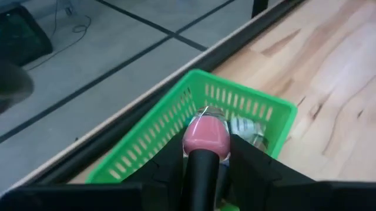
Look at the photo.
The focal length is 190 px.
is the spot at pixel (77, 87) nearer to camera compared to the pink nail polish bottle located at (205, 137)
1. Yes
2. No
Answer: 2
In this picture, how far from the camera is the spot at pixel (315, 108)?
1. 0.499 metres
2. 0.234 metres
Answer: 2
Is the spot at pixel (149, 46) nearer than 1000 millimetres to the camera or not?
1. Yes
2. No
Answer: 2
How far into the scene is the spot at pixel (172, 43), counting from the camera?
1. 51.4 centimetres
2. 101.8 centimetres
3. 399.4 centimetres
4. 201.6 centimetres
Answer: 4
